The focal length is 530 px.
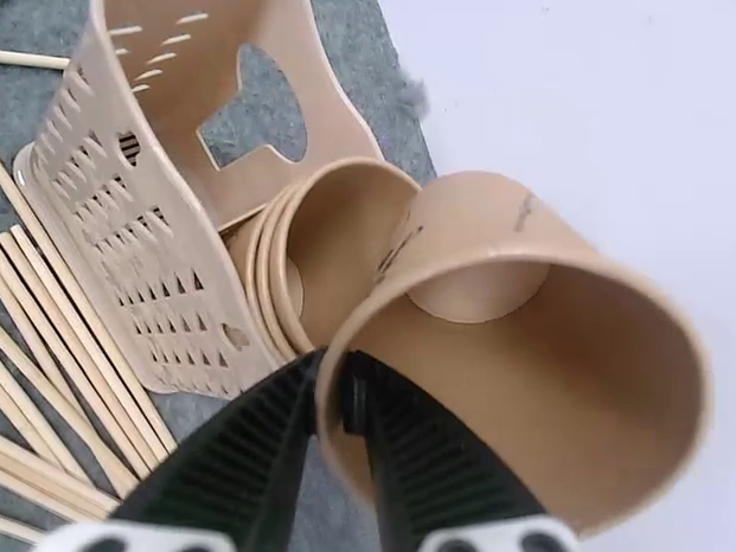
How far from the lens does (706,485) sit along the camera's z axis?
40.2 centimetres

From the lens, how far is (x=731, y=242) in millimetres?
334

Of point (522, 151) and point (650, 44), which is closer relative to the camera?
point (650, 44)

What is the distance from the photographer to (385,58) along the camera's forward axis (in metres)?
0.442

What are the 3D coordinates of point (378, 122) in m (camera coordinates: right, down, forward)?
(0.009, -0.123, 0.430)

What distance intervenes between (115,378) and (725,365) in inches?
15.19

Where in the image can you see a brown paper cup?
[513,338]

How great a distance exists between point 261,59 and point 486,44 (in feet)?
0.540

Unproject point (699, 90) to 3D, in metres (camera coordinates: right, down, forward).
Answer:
(0.198, -0.111, 0.315)

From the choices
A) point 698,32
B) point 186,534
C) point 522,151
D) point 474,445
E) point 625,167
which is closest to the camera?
point 186,534

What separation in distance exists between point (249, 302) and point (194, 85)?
13.1 cm

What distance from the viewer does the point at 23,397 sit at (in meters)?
0.256

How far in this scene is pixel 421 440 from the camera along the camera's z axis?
9.6cm

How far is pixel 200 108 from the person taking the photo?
0.852ft

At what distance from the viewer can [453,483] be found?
0.285ft

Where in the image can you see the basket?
(147,172)

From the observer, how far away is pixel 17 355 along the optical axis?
0.840ft

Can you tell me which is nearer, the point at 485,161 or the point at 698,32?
the point at 698,32

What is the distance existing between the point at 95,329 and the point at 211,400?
0.245 ft
